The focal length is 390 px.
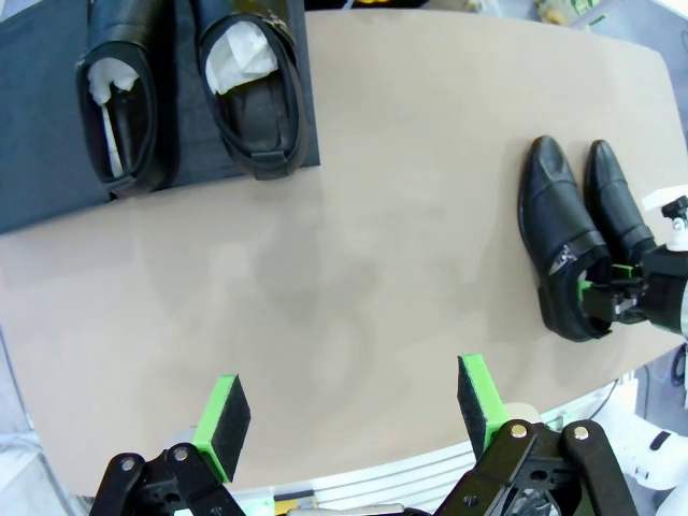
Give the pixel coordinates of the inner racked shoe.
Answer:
(259, 108)

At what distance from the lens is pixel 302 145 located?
290 mm

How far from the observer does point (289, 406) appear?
0.46m

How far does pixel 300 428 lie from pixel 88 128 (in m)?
0.41

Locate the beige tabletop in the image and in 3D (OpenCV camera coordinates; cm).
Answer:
(324, 270), at (-2.7, 0.7, 45.0)

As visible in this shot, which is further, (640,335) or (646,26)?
(646,26)

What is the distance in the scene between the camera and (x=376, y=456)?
0.48 metres

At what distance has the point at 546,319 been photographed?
19.42 inches

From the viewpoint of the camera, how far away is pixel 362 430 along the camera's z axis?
472 mm

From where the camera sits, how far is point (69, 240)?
39.4cm

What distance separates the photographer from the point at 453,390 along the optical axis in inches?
19.26

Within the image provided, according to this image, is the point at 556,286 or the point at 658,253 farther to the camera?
the point at 556,286

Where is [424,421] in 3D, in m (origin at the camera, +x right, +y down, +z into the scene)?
(0.102, 0.211, 0.486)

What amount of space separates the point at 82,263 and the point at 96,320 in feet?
0.24

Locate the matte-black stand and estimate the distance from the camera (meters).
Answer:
(43, 161), 0.316 meters

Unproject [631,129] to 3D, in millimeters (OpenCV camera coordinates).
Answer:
(486, -230, 516)

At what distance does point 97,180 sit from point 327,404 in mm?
370

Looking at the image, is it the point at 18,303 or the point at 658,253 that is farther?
the point at 18,303

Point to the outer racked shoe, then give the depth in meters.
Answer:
[124,97], 0.292 meters

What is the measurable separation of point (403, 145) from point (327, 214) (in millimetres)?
125

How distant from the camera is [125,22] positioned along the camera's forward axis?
0.24 metres
